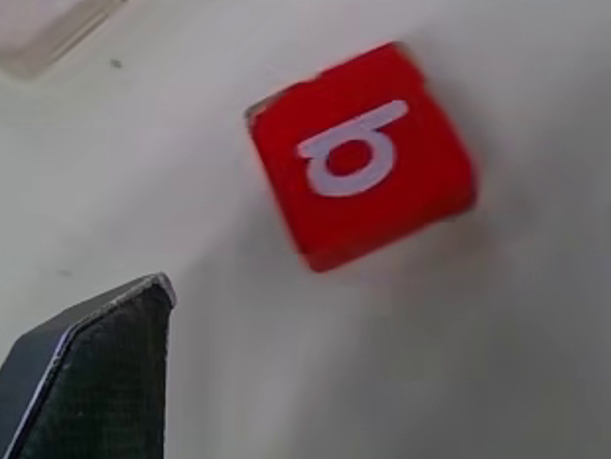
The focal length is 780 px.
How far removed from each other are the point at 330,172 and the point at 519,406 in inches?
1.73

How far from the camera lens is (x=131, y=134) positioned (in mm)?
133

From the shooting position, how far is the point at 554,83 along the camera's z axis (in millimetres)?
126

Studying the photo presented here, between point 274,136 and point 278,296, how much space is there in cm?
2.5

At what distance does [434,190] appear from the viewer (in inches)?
4.53

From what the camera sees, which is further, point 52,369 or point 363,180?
point 363,180

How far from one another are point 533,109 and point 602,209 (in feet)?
0.07

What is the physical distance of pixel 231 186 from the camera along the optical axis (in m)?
0.13

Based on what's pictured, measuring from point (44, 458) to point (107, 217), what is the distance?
6.3cm

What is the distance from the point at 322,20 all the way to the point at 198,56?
23 millimetres

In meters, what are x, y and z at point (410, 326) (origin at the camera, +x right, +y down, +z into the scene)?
(0.016, 0.014, 0.115)

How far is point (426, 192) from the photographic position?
0.12 meters

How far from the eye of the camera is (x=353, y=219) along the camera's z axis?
0.12 m

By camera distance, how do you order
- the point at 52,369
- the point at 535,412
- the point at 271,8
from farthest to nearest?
the point at 271,8 → the point at 535,412 → the point at 52,369

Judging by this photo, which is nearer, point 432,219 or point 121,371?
point 121,371

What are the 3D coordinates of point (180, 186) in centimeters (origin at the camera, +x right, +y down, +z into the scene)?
(-2.0, -0.7, 12.8)

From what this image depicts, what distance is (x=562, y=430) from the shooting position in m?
0.11

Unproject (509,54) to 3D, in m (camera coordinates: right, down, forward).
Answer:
(0.034, -0.029, 0.129)

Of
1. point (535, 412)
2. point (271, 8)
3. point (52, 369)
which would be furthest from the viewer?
point (271, 8)

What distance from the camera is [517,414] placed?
4.26 inches

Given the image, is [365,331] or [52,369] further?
[365,331]

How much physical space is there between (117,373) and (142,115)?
0.198 ft

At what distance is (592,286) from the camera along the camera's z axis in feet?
0.37
